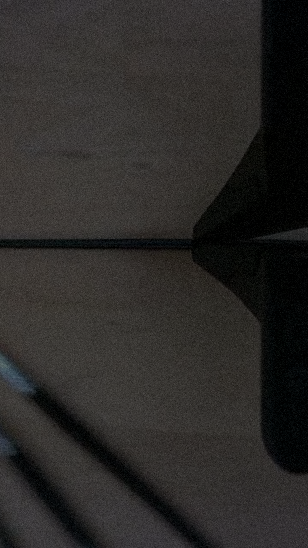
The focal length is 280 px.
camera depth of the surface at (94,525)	10 centimeters.
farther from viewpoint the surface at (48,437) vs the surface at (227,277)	The surface at (48,437).
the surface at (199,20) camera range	10 centimeters.
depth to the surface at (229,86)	10 centimeters.
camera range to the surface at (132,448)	10 centimeters.
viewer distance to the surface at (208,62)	10 centimeters.
